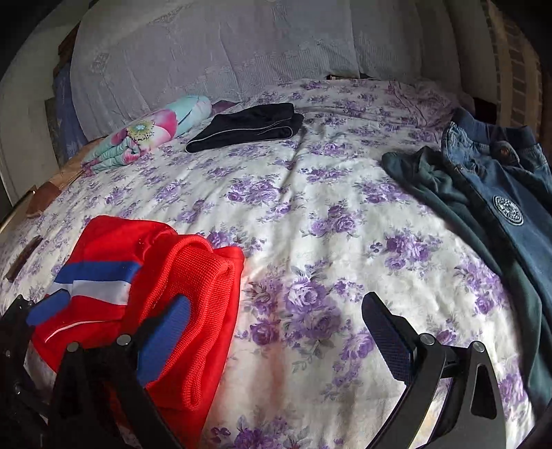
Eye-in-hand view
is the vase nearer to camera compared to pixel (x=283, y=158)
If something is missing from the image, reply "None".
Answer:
None
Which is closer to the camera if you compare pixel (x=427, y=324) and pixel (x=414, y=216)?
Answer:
pixel (x=427, y=324)
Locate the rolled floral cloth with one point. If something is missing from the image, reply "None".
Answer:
(x=148, y=135)
